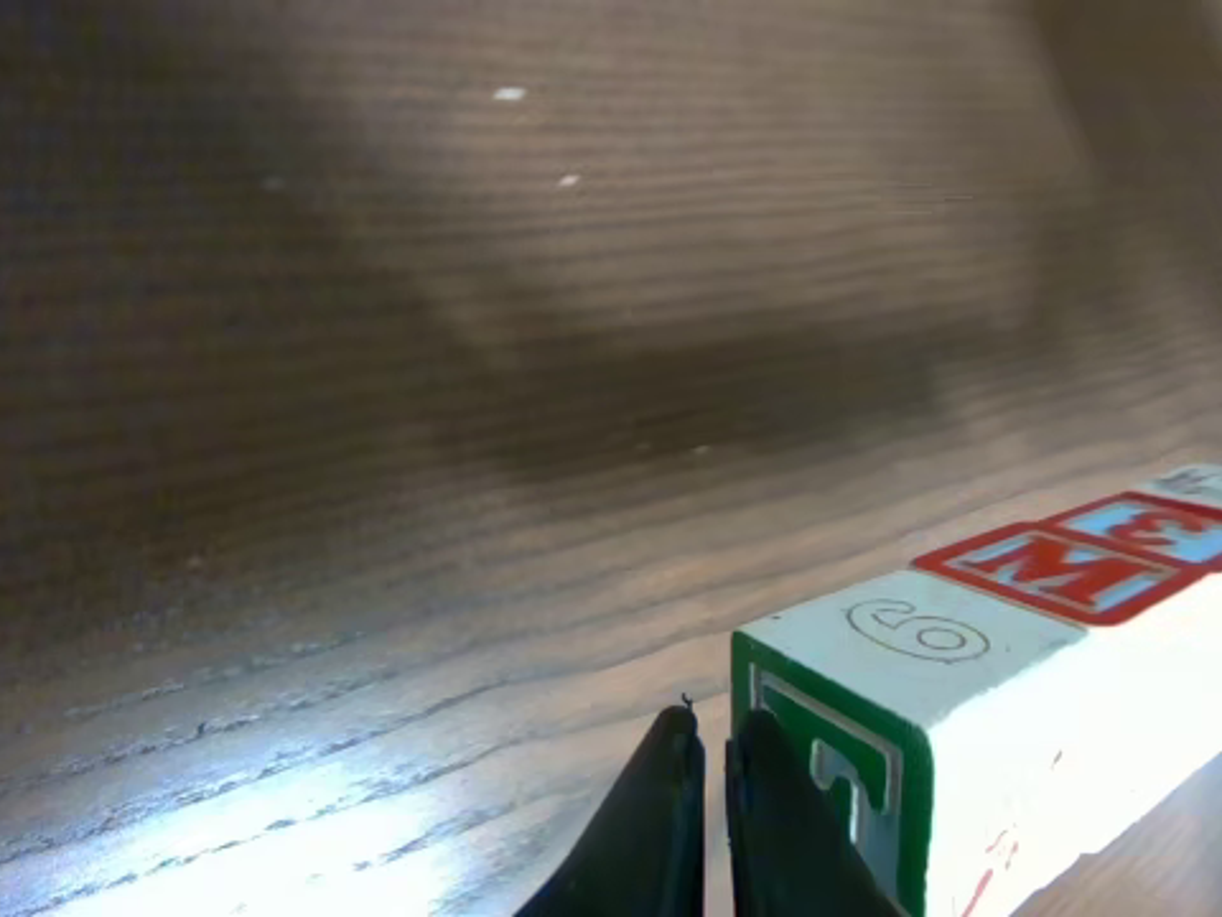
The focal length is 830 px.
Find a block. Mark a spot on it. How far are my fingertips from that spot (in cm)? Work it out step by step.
Where the fingertips would meet: pixel (711, 753), depth ≈ 9.5 cm
Block: pixel (1004, 689), depth ≈ 8.4 cm
Forward = object depth − fingertip depth = 8.4 − 9.5 = -1.1 cm
Right of the fingertips ≈ 3.0 cm
Down from the fingertips ≈ -1.0 cm
Distance = √(forward² + right² + down²) = √((-1.1)² + 3.0² + (-1.0)²) = 3.3 cm
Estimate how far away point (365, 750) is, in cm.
13.5
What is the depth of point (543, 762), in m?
0.15
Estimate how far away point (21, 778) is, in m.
0.11
